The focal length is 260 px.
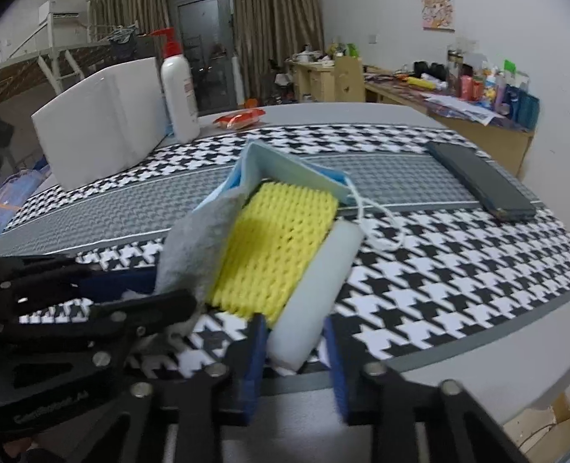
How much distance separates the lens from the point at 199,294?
5.11 inches

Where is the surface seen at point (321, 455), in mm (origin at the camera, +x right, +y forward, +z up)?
(14, 76, -93)

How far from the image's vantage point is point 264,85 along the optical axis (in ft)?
9.93

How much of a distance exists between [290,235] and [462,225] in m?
0.15

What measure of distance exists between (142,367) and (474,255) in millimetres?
232

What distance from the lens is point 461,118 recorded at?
0.52 metres

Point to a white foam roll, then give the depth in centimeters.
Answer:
[320, 291], 13.2 centimeters

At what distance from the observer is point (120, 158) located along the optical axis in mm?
308

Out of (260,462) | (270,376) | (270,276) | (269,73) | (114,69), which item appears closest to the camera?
(260,462)

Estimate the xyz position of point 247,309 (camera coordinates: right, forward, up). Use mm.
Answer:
(-20, 131, -41)

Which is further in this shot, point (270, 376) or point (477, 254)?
point (477, 254)

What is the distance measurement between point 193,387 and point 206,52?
162.55 inches

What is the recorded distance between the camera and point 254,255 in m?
0.15

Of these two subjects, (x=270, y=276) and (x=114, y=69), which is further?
(x=114, y=69)

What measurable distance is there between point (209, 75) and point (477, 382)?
4.15 metres

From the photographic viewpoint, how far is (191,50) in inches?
114.59

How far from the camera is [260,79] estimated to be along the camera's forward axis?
316.9 cm

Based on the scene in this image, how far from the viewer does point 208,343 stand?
0.12m
